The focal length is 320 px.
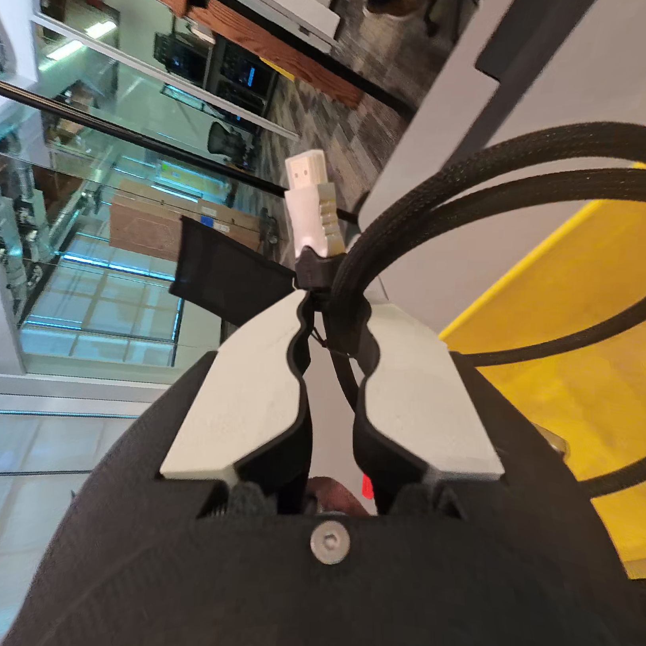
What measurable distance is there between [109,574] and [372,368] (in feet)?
0.222

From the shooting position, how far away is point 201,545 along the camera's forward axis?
4.9 centimetres

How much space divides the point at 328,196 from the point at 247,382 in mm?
70

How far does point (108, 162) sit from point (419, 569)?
528.2 cm

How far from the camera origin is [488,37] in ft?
1.237

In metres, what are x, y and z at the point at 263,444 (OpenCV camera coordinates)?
(-0.012, 0.025, 0.068)

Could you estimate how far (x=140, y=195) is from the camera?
327.2cm

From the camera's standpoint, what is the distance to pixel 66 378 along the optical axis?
4165mm

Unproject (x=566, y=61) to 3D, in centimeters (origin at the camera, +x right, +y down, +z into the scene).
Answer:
(22.5, -23.9, 28.3)

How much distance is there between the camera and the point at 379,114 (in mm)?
2064

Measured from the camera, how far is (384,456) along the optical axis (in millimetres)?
67

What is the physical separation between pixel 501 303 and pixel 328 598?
0.201 meters

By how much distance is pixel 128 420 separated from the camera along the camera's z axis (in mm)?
4566

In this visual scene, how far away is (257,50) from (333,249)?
262.8 cm

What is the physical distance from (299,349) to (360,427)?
3.3cm

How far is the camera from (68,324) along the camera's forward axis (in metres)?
4.895

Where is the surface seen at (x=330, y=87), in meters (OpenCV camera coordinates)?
(0.065, -1.662, 2.241)

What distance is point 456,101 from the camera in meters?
0.409
